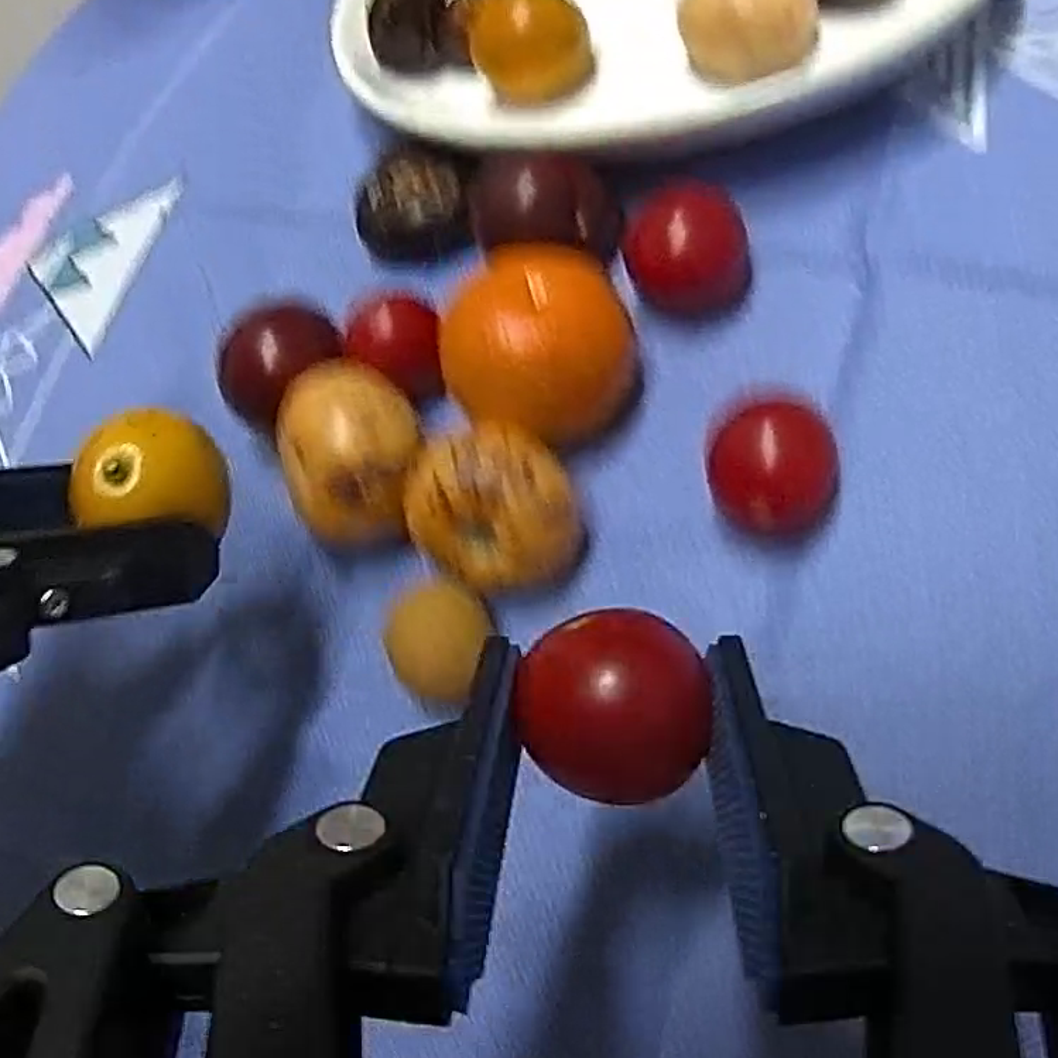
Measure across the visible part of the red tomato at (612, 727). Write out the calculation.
Real span: about 2.6 cm
Edge pixels: (612, 609), (612, 803)
Apparent span = 803 - 609 = 194 px
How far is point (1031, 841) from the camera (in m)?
0.151
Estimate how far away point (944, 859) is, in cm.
6.8
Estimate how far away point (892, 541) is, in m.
0.188
